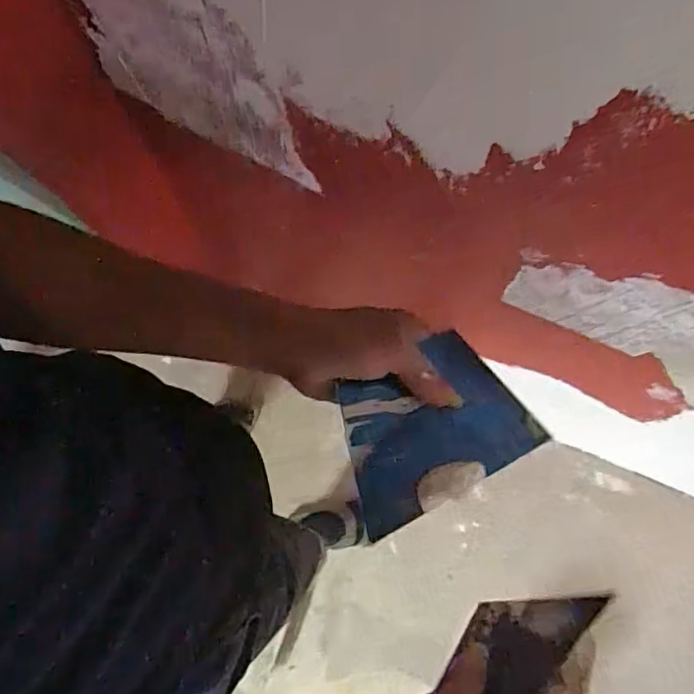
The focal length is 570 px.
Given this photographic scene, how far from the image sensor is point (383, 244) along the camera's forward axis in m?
0.535

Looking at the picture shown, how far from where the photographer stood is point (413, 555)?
1.293m

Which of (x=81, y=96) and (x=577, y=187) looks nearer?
(x=577, y=187)

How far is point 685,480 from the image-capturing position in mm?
1304

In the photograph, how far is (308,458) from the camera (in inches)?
51.79

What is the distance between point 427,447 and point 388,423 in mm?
30

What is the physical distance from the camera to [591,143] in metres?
0.279

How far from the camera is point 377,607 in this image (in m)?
1.259

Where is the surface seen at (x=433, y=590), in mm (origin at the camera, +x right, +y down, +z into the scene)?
(185, 521, 1257)

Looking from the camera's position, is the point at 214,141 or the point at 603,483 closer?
the point at 214,141

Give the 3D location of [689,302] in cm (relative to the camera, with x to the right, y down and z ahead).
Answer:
(24.7, -3.3, 41.6)

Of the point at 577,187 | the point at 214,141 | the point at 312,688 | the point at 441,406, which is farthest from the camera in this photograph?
the point at 312,688

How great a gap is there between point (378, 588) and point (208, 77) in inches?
46.01

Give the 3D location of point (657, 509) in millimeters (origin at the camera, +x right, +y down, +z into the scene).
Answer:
(692, 361, 1312)

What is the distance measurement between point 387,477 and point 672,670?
4.259 feet

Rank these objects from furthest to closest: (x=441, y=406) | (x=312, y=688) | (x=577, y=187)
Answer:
(x=312, y=688) → (x=441, y=406) → (x=577, y=187)

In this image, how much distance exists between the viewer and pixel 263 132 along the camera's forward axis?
0.405m

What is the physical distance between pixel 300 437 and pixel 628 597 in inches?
31.35

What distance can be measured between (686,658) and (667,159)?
140.6 centimetres

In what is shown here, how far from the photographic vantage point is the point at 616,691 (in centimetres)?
125.6

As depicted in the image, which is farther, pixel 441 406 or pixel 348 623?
pixel 348 623

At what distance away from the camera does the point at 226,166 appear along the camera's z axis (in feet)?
1.564

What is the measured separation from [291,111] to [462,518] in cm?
112.6
